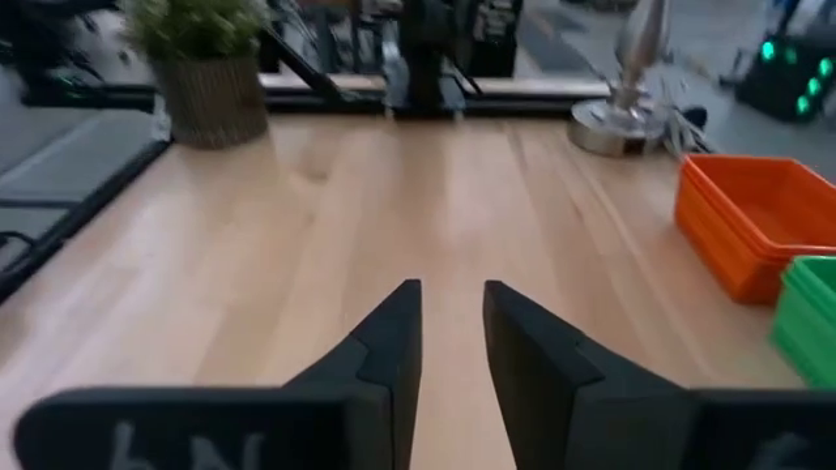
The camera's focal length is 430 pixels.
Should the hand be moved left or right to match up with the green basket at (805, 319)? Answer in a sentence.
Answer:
The answer is right.
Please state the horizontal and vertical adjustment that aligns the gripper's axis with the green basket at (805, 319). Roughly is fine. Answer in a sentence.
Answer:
The gripper should go 10 inches right and 4 inches down.
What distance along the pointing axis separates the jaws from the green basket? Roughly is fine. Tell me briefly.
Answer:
Around 6 inches to go.
